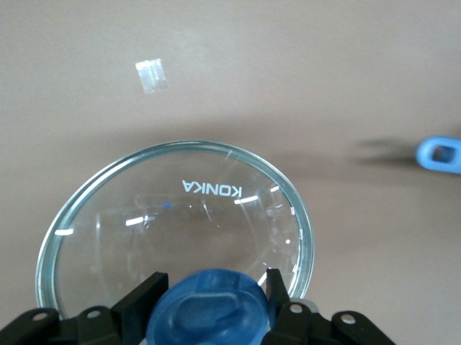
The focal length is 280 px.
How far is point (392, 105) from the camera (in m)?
0.323
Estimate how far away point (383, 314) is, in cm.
41.2
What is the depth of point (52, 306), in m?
0.176
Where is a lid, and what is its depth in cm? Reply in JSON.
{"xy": [178, 208], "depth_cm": 26.2}
